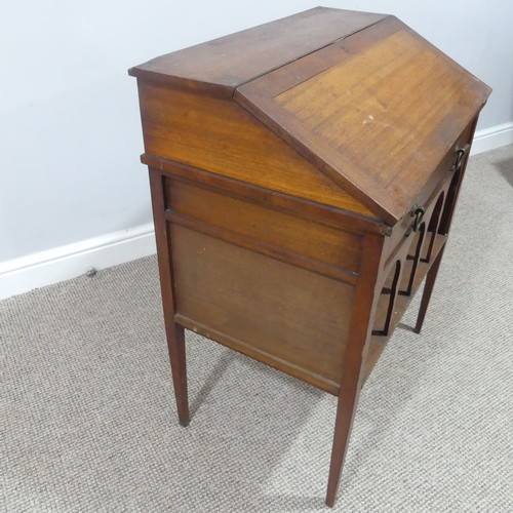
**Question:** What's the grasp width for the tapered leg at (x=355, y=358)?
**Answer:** 3.9 cm

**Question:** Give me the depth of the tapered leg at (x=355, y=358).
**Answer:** 168.6 cm

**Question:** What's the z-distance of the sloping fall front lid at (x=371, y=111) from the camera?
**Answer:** 168.0 cm

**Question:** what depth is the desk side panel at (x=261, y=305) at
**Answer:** 178.8 cm

